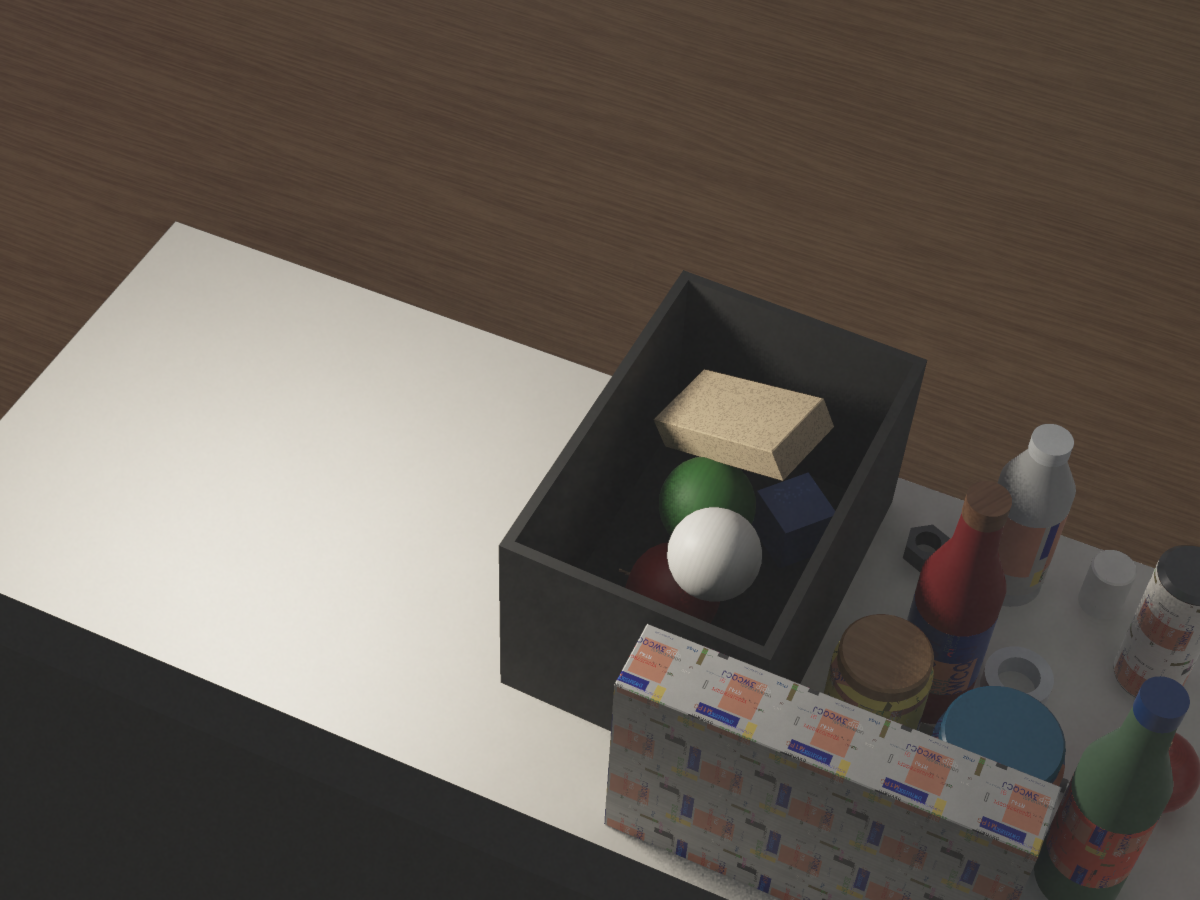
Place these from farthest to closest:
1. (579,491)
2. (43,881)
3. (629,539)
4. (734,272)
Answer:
(734,272), (629,539), (579,491), (43,881)

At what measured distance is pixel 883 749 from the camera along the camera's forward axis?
1152 millimetres

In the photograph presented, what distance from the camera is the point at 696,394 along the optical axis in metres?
1.389

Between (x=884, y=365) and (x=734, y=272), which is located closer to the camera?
(x=884, y=365)

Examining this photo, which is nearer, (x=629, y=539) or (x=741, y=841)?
(x=741, y=841)

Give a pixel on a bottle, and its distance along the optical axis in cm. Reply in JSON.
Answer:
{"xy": [962, 596], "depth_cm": 126.4}

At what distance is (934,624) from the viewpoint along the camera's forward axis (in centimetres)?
129.1

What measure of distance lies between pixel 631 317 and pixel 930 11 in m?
0.995

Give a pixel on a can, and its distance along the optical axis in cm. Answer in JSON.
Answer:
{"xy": [1164, 623], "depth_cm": 132.3}

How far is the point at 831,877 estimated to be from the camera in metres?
1.231

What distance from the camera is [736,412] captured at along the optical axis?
1.353 metres

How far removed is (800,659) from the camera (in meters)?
1.345

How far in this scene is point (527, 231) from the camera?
3072mm

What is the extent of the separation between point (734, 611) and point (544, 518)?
8.09 inches

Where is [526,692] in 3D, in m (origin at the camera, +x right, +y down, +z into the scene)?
(-0.055, 0.180, 1.381)

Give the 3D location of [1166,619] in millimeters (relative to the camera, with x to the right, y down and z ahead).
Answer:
(402, 120, 1319)

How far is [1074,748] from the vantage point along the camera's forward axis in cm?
136.9

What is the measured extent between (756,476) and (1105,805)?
1.448 ft

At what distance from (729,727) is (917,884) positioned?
0.165m
